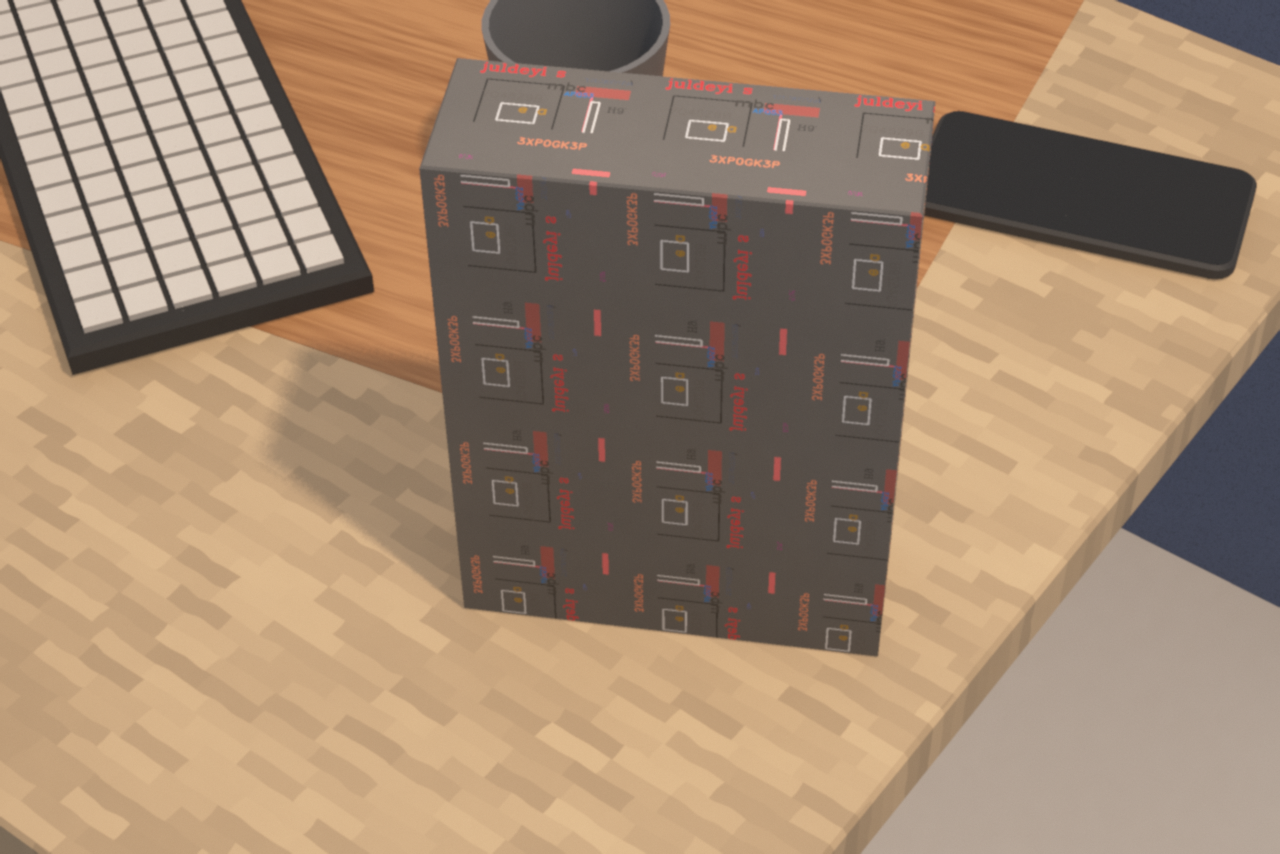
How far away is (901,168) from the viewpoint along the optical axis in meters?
0.73

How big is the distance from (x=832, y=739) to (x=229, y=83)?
0.44 meters

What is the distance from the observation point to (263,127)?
105.7cm

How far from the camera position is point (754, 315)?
75.3 cm

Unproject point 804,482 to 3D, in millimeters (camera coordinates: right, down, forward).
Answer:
(56, 19, 807)

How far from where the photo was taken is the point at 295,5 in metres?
1.15

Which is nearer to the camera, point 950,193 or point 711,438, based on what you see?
point 711,438

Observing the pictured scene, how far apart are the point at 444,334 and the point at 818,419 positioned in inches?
5.00

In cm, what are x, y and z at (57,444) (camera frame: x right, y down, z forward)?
(-23.4, 0.7, 94.8)

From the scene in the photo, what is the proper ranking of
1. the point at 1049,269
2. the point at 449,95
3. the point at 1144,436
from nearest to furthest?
the point at 449,95 < the point at 1144,436 < the point at 1049,269

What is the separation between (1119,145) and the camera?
1.05 m

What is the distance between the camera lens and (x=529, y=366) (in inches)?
30.97

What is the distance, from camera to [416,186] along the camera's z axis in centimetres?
105.4

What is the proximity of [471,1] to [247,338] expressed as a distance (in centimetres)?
24.7

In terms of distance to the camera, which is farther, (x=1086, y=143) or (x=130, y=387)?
(x=1086, y=143)

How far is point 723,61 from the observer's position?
43.83 inches

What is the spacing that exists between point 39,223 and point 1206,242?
19.72 inches
